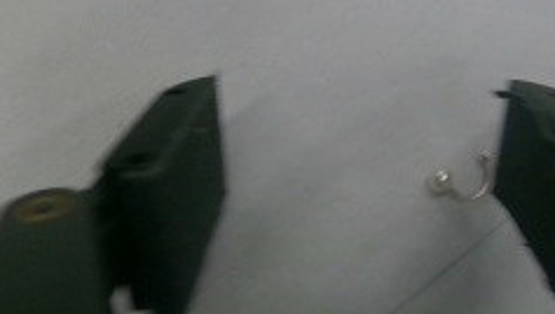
the spot at pixel (380, 167) behind the spot at pixel (200, 237) (depth) - 2.5 cm
depth order the spot at pixel (183, 162) vs the spot at pixel (146, 69) - farther - the spot at pixel (146, 69)
the spot at pixel (476, 169) z-depth - 10.9 cm
depth reading for the spot at pixel (83, 55) - 11.5 cm
